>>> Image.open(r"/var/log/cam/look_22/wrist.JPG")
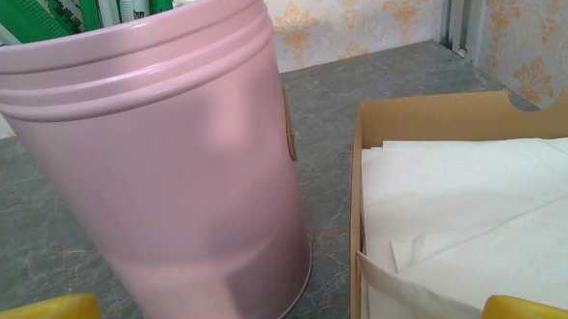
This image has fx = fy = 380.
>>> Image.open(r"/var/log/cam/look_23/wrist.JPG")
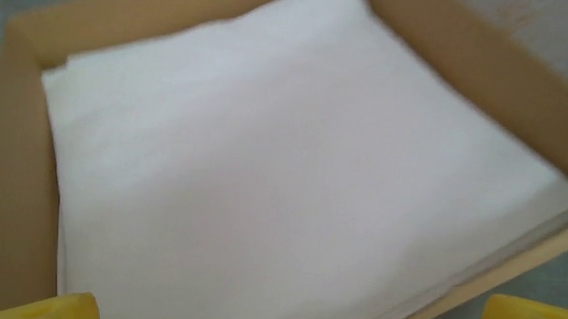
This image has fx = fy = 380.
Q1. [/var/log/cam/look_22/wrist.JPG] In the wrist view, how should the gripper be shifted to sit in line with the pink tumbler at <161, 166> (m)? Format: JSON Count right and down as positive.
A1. {"right_m": -0.042, "down_m": -0.020}

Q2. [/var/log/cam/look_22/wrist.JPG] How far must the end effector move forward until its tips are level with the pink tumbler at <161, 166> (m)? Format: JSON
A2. {"result_m": 0.043}

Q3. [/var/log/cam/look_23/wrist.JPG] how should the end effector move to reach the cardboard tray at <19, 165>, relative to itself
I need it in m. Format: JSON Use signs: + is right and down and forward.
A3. {"right_m": -0.112, "down_m": -0.007, "forward_m": 0.072}

